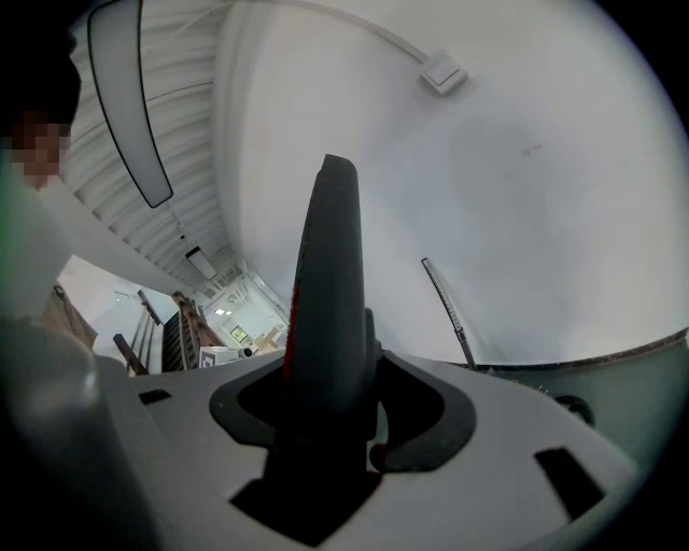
### What distance is point [250, 375] from the camera at (mm)?
68 millimeters

### Depth reading at point [279, 300] (mm)?
3042 millimeters

### Estimate depth: point [453, 294]. Measure in mm.
611 millimeters

### Point [447, 219] — depth (mm)?
455 millimeters

### Out of point [297, 217] and point [478, 337], which one is the farther away?
Point [297, 217]

### Camera-to-point [436, 282] range (mm)?
593 millimeters

